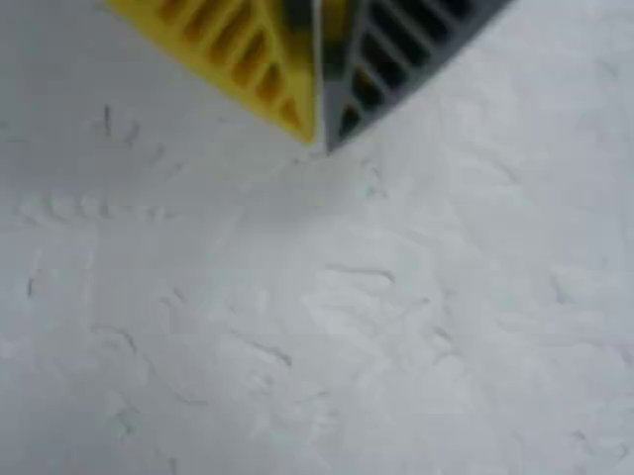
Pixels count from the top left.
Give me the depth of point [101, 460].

The depth is 0.149 meters.

